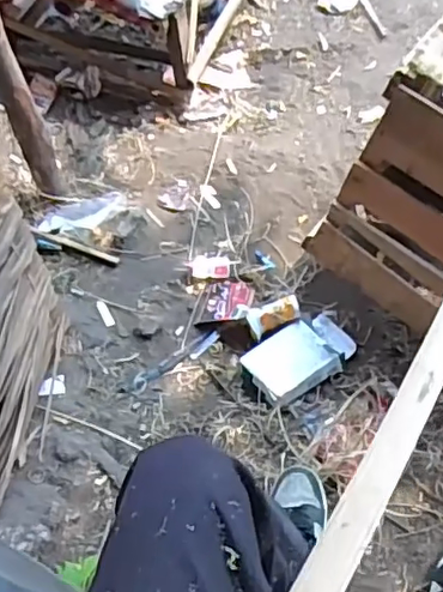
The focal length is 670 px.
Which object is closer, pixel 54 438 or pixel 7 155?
pixel 54 438

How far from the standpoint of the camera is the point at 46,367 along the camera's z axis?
1.04m

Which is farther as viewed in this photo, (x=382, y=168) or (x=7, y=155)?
(x=7, y=155)

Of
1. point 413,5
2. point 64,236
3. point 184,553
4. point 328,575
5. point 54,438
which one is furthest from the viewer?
point 413,5

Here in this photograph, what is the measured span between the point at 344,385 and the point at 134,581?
0.73 meters

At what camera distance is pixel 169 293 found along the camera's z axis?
121.8 centimetres

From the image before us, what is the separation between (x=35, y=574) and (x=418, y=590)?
846mm

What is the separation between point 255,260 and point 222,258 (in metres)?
0.06

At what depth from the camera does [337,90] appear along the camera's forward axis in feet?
4.94

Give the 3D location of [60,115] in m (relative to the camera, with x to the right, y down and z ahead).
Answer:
(-0.335, -0.370, 1.432)

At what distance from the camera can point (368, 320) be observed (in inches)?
47.29

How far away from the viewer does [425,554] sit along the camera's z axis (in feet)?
3.28

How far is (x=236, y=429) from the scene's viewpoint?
42.37 inches

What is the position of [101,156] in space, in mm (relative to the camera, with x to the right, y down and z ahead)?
(-240, -274, 1364)

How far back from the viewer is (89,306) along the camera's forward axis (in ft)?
3.87

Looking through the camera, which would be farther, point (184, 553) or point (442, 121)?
point (442, 121)

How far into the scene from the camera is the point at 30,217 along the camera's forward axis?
125.0cm

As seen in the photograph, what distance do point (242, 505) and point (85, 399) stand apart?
58.5 centimetres

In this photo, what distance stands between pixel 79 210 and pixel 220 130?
353 millimetres

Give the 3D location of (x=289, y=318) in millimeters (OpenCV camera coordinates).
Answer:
(117, 40, 1158)

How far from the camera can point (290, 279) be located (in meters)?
1.25

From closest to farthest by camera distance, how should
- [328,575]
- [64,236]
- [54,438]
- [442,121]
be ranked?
[328,575] → [442,121] → [54,438] → [64,236]

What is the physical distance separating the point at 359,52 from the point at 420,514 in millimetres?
1033
